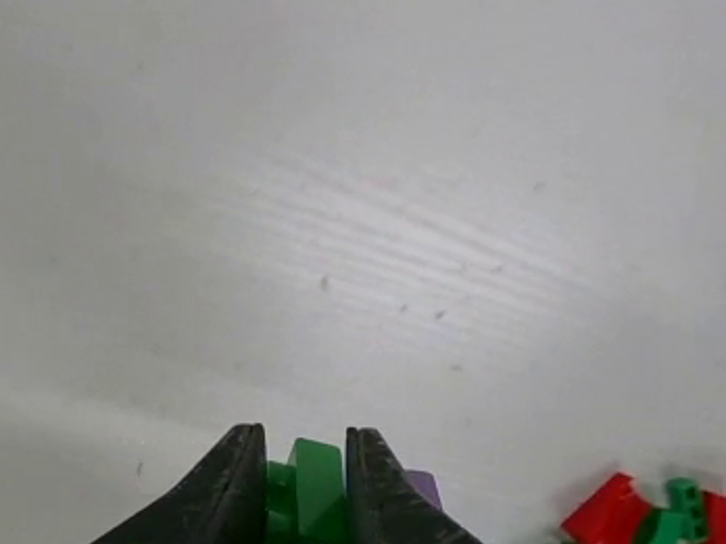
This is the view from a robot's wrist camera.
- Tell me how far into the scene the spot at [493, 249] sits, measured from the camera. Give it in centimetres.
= 30.1
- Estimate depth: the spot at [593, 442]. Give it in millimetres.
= 309
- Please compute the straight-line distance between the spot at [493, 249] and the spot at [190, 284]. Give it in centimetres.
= 10.9
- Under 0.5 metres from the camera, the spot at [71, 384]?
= yep
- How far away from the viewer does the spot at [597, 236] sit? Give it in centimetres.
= 31.3
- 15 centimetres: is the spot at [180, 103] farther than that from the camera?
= yep
